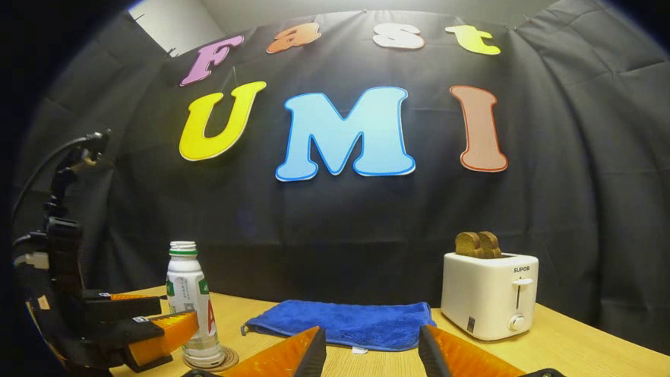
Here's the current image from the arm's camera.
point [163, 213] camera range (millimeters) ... 703
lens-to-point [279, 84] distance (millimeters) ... 731
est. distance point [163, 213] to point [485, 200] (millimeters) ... 1018
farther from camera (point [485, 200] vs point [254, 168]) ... point [254, 168]
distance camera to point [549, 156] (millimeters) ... 475
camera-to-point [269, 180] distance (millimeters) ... 640
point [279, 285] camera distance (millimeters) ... 570
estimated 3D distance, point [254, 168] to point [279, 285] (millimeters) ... 369
